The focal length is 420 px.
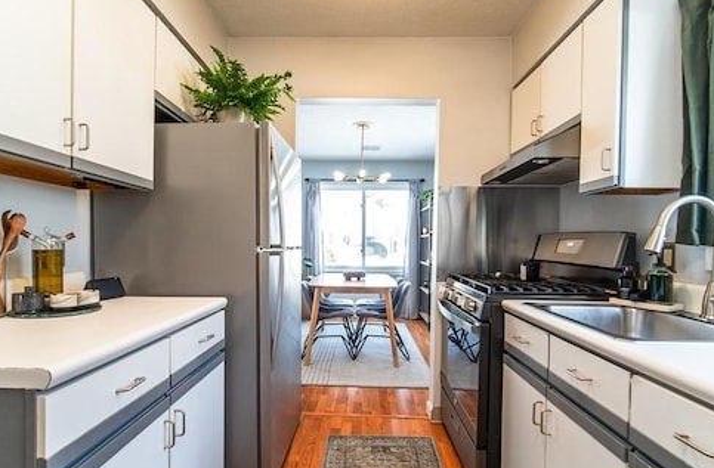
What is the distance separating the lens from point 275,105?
207cm

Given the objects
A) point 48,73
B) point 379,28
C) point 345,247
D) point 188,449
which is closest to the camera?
point 48,73

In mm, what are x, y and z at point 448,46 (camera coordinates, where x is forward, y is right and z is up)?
(2726, 592, 1202)

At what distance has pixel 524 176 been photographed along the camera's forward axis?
230 centimetres

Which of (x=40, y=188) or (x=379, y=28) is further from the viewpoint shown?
(x=379, y=28)

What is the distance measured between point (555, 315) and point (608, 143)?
705 millimetres

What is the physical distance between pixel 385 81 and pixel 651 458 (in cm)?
240

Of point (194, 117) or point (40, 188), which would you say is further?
point (194, 117)

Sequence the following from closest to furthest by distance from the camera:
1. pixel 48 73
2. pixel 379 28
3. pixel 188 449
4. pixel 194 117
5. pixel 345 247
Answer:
pixel 48 73 < pixel 188 449 < pixel 194 117 < pixel 379 28 < pixel 345 247

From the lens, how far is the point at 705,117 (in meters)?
1.45

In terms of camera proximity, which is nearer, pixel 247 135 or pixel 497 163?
pixel 247 135

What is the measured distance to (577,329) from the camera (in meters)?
1.19

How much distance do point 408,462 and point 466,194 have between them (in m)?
1.62

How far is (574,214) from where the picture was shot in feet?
7.95

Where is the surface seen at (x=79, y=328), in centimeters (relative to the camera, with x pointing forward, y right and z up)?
(112, -74, -25)

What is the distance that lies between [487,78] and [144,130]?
206cm

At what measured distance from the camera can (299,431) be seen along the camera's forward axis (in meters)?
2.49

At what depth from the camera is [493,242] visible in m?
2.69

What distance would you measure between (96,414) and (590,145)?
1911 millimetres

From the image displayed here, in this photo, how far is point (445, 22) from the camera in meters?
2.54

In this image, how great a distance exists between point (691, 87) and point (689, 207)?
43cm

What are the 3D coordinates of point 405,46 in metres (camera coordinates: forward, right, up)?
(2.73, 0.32, 1.20)

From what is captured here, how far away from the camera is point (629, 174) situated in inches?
61.7
